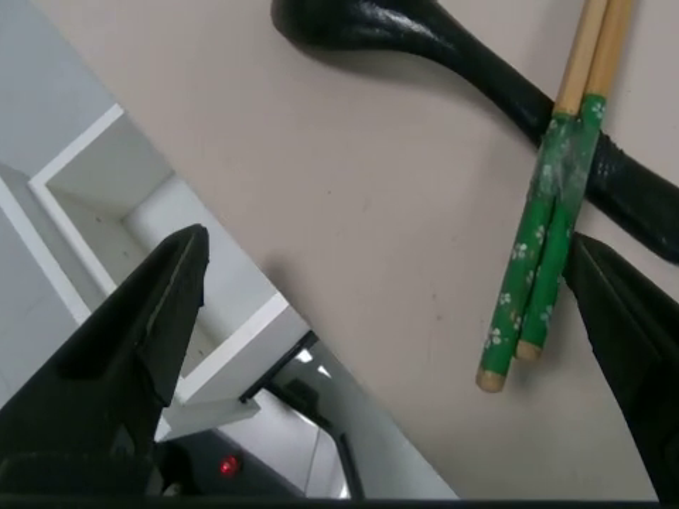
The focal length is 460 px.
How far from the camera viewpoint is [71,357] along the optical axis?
0.078 meters

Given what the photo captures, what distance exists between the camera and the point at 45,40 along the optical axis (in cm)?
127.3

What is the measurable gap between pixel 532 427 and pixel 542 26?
0.140 metres

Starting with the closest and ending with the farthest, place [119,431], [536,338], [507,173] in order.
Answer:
[119,431] → [536,338] → [507,173]

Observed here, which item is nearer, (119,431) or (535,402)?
(119,431)

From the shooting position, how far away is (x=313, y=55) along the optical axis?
0.176m

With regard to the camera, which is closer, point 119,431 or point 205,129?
point 119,431

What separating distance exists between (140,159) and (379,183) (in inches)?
20.51

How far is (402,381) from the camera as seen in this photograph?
141 mm

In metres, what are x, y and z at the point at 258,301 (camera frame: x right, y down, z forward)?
(-0.101, 0.059, 0.585)

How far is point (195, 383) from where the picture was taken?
447 millimetres

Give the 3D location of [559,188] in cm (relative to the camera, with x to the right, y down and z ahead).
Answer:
(6.2, -1.9, 12.8)

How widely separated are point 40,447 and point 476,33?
0.579ft

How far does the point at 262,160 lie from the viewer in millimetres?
167

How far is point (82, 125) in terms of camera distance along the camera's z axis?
3.871 feet

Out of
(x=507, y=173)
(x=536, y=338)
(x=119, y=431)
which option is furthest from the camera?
(x=507, y=173)

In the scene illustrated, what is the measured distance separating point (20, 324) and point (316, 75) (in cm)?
121.8

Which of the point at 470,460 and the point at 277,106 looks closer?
the point at 470,460

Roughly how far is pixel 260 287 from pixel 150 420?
0.506m

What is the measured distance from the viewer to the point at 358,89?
17.0 centimetres

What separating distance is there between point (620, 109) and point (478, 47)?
5.6cm

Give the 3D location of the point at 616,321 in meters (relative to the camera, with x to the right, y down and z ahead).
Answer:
(0.057, 0.014, 0.094)

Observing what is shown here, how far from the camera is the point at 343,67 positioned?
173 mm
